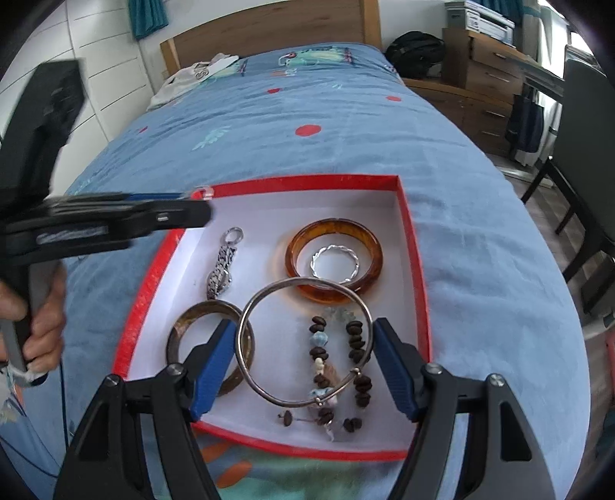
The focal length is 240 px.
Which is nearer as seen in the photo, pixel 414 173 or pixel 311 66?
pixel 414 173

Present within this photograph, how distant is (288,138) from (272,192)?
0.581 ft

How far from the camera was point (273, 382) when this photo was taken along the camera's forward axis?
0.14 metres

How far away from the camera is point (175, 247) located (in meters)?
0.20

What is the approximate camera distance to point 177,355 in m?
0.16

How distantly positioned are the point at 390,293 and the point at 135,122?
4.831 feet

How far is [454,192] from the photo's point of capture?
21.9 cm

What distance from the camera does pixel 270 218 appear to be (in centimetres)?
23.1

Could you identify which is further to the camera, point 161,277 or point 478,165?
point 478,165

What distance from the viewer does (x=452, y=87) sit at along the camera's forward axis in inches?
35.11

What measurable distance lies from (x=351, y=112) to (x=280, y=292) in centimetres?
39.8

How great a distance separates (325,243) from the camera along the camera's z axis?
19.9 centimetres

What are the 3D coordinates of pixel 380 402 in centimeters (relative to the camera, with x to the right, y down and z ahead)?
(4.6, 8.5, 11.7)

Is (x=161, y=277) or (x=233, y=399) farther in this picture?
(x=161, y=277)

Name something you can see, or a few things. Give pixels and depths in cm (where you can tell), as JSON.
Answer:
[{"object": "white garment", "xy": [191, 77], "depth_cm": 93.8}, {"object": "dark beaded bracelet", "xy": [356, 339]}, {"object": "small twisted silver ring", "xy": [334, 247]}, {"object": "plain silver bangle", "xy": [308, 284]}, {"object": "brown bangle", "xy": [180, 323]}]

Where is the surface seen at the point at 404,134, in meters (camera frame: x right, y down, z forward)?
(0.161, -0.199, 0.315)

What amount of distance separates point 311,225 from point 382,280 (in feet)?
0.25

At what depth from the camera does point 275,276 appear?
0.625 feet
